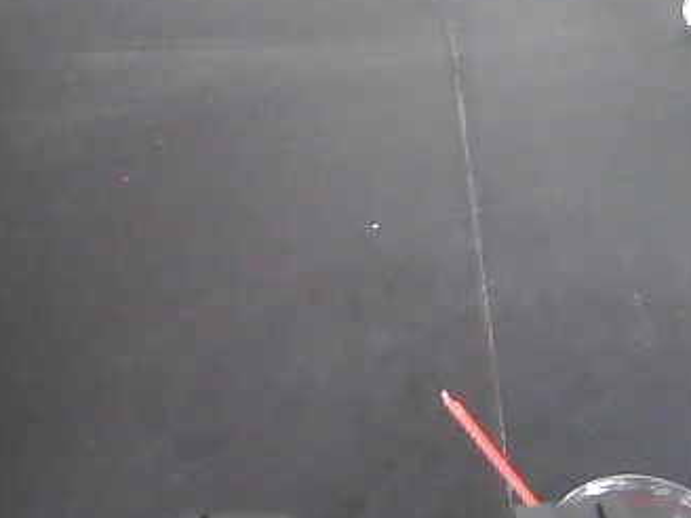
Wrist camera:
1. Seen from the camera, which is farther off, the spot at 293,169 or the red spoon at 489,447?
The spot at 293,169 is farther.
